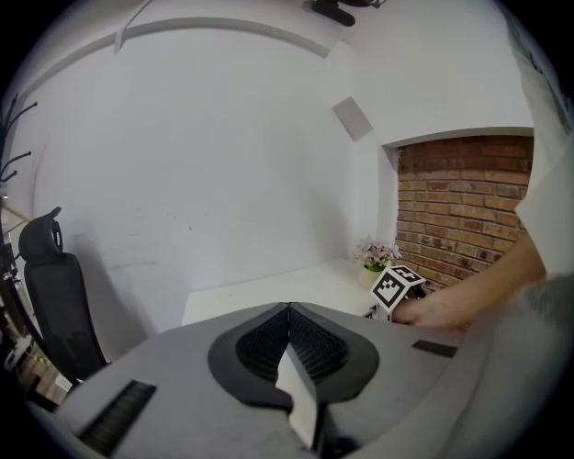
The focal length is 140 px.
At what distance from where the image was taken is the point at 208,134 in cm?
44.4

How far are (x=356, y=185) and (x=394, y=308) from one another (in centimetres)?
76.4

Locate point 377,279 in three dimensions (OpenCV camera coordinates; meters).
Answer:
(0.355, 0.199, 0.471)

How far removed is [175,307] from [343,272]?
801 millimetres

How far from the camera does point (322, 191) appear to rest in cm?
69.9

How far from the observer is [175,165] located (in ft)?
1.35

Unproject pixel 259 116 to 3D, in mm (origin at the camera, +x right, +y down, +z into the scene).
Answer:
(-125, -510, 512)

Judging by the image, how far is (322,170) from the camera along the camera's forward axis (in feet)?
2.24

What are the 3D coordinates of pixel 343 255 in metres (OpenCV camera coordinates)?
(0.354, 0.166, 0.828)

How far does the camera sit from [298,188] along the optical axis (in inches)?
25.08

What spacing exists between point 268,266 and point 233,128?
24.53 inches

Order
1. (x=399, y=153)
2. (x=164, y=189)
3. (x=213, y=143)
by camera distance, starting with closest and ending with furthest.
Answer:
(x=164, y=189) → (x=213, y=143) → (x=399, y=153)

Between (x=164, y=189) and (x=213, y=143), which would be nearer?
(x=164, y=189)

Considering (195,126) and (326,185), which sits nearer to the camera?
(195,126)

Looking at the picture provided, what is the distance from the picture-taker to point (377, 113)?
1.938ft

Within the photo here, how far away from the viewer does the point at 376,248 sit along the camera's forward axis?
0.49m

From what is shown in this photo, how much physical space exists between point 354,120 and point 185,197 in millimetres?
946

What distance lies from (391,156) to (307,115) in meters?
0.57

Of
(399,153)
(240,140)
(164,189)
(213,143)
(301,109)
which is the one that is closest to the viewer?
(164,189)

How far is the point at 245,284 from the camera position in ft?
1.87

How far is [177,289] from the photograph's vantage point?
1.510ft

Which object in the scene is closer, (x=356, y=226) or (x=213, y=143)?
(x=213, y=143)

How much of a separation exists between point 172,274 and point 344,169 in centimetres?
101.7
